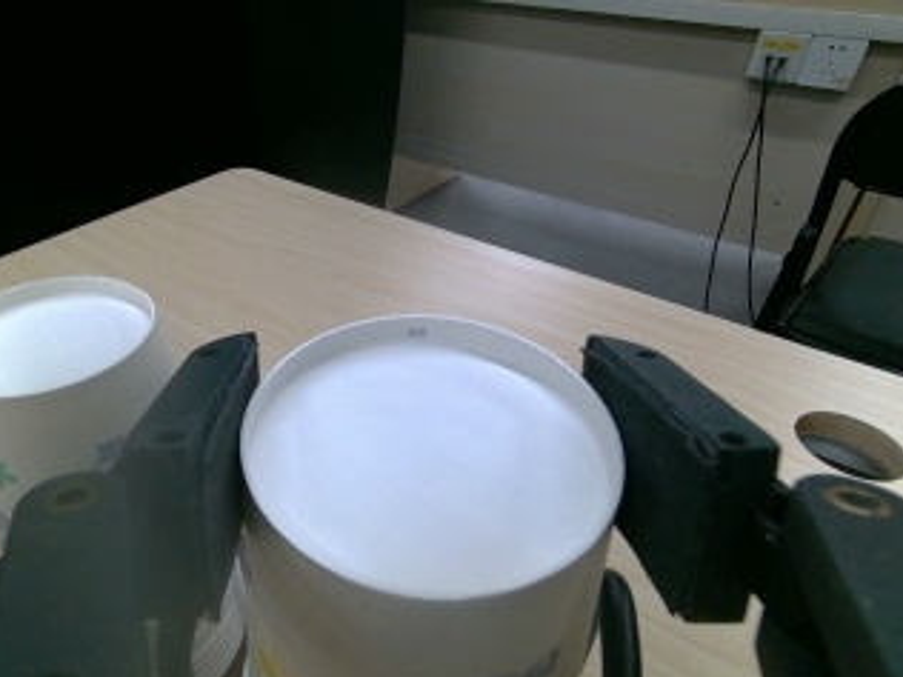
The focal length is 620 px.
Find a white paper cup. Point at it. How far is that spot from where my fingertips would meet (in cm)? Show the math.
Where the fingertips would meet: at (413, 378), depth ≈ 11.2 cm
White paper cup: at (430, 444), depth ≈ 8.6 cm
Ahead = object depth - fingertip depth = 8.6 - 11.2 = -2.6 cm
Right of the fingertips ≈ 0.0 cm
Down from the fingertips ≈ 0.8 cm
Total distance = √(ahead² + right² + down²) = √((-2.6)² + 0.0² + 0.8²) = 2.7 cm
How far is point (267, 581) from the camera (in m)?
0.080
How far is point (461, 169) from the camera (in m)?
1.663
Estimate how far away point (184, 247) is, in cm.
49.8
